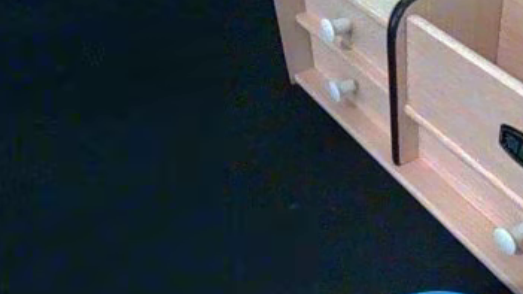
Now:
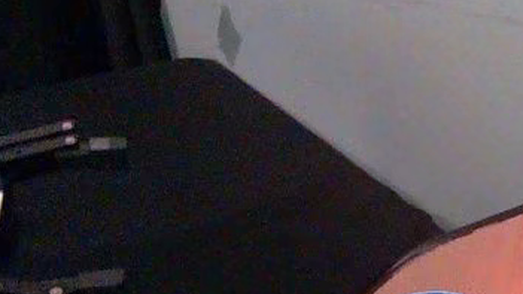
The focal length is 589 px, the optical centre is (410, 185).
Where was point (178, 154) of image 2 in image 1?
out of view
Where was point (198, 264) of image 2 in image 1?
out of view
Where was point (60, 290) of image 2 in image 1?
out of view
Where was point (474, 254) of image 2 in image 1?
out of view
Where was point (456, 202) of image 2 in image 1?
out of view
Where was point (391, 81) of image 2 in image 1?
out of view
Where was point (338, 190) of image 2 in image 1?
out of view
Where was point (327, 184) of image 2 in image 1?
out of view
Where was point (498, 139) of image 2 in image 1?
out of view
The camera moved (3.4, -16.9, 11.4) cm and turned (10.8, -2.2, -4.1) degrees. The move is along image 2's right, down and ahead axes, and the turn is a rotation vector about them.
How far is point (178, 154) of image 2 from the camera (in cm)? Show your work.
In image 1: out of view, so can't triangulate
Depth ≈ 56.5 cm
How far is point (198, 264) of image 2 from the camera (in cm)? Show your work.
In image 1: out of view, so can't triangulate
Depth ≈ 43.4 cm
